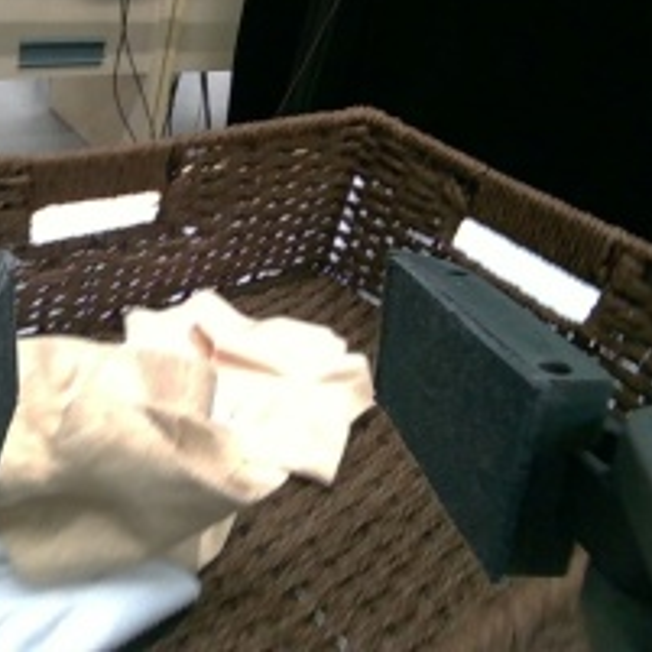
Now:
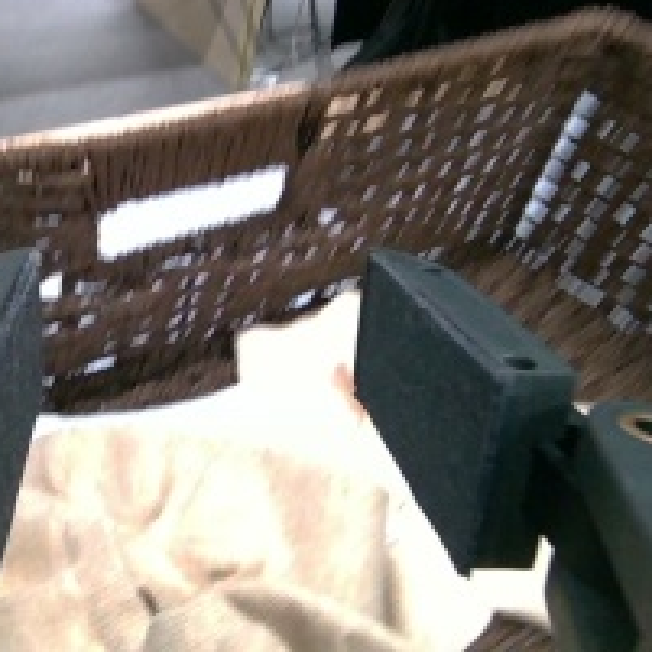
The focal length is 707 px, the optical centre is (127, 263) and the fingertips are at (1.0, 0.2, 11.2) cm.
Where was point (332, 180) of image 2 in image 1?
[191, 204]
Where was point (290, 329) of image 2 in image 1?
[166, 313]
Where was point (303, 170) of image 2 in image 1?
[170, 195]
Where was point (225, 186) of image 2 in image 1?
[118, 200]
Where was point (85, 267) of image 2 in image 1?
[21, 247]
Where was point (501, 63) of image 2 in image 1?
[302, 135]
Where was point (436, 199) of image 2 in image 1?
[266, 226]
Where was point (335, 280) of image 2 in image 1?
[196, 280]
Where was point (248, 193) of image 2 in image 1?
[134, 207]
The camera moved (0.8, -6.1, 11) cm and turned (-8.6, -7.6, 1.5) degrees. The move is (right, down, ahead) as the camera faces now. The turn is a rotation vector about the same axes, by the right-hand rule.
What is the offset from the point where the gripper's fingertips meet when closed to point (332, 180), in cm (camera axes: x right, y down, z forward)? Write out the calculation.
Match in image 1: (191, 204)
Lens distortion: small
Corrected for the turn = (191, 204) rotated by (8.6, 7.6, -1.5) degrees = (287, 89)
Parallax in y = 89 - 180 = -91 px
Pixels from centre = 89 - 263 = -174 px
Depth = (focal length × move down - pixels from centre × move ahead) / parallax = (707 × (-6.1) - (-174) × 11) / (-91) = (-4312.7 - (-1914)) / (-91) = -2398.7 / (-91) = 26.4 cm
Right of the camera = (x - centre x) × depth / focal length = (332 - 127) × 26.4 / 707 = 7.7 cm
Down from the camera = (y - centre y) × depth / focal length = (180 - 263) × 26.4 / 707 = -3.1 cm
From the fingertips = (right, down, depth) - fingertips = (7.7, -3.1, 26.4) - (1.0, 0.2, 11.2) = (6.7, -3.3, 15.2) cm
Between the fingers? no
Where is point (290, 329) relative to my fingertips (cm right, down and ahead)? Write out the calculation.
Match in image 1: (166, 313)
Lens distortion: small
Corrected for the turn = (166, 313) rotated by (8.6, 7.6, -1.5) degrees = (261, 204)
Parallax in y = 204 - 329 = -125 px
Pixels from centre = 204 - 263 = -59 px
Depth = (focal length × move down - pixels from centre × move ahead) / parallax = (707 × (-6.1) - (-59) × 11) / (-125) = (-4312.7 - (-649)) / (-125) = -3663.7 / (-125) = 29.3 cm
Right of the camera = (x - centre x) × depth / focal length = (290 - 127) × 29.3 / 707 = 6.8 cm
Down from the camera = (y - centre y) × depth / focal length = (329 - 263) × 29.3 / 707 = 2.7 cm
From the fingertips = (right, down, depth) - fingertips = (6.8, 2.7, 29.3) - (1.0, 0.2, 11.2) = (5.8, 2.5, 18.1) cm
Between the fingers? no
